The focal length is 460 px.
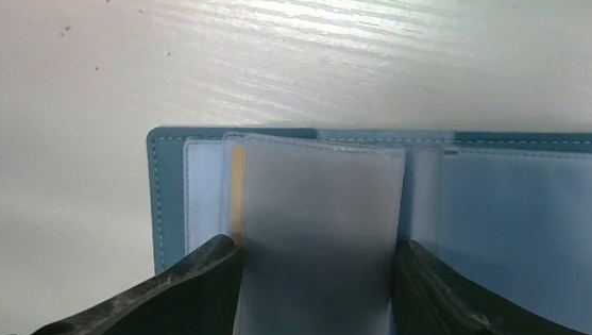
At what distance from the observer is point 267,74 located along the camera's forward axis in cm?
15.1

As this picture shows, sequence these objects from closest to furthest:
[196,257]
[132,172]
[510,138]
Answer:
[196,257], [510,138], [132,172]

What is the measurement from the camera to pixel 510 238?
14.0cm

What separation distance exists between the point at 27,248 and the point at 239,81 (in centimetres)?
10.6

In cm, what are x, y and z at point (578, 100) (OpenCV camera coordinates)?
(8.6, -2.1, 13.6)

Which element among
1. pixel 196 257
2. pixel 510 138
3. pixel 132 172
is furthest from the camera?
pixel 132 172

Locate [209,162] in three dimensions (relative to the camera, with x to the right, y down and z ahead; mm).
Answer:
(-29, -2, 158)

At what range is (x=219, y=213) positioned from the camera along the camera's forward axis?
0.518 feet

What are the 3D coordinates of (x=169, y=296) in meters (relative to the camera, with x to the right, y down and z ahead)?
(-0.025, 0.026, 0.092)

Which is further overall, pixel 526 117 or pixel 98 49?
pixel 98 49

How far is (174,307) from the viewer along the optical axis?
0.287 ft

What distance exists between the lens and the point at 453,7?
0.138 m

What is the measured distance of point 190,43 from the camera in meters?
0.154

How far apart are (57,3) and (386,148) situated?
11.9 centimetres

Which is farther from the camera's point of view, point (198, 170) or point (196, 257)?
point (198, 170)

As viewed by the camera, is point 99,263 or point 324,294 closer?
point 324,294

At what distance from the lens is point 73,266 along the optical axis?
176 millimetres

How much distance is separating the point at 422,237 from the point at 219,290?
67 millimetres

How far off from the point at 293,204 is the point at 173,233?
4.8cm

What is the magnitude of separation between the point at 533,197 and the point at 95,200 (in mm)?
149

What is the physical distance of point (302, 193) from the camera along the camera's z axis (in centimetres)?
14.5

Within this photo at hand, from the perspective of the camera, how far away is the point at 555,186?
0.135 metres

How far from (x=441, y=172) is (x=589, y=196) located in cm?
4.5
